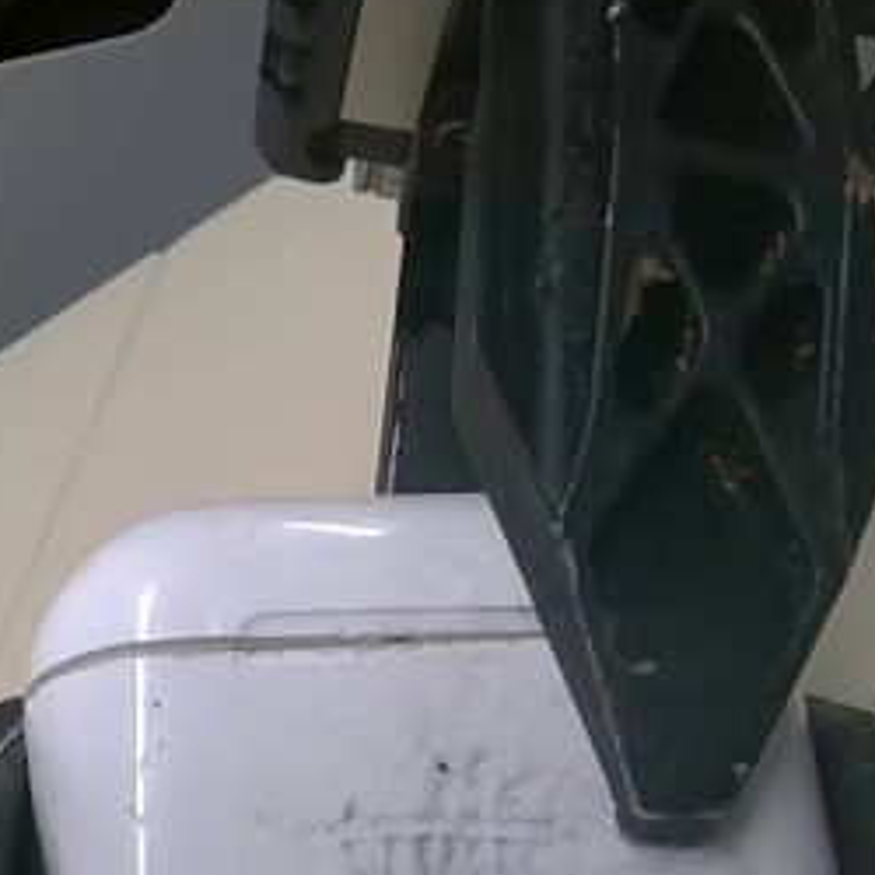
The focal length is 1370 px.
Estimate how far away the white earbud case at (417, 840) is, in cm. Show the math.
Actual span ≈ 4.9 cm
Opposite edges: (45, 854), (828, 826)
Span in the image = sqrt((828 - 45)^2 + (854 - 826)^2) = 784 px
Depth = focal length * actual span / span in the image = 1370 * 4.9 / 784 = 8.6 cm
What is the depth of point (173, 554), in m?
0.089
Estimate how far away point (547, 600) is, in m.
0.083
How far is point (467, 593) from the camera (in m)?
0.086
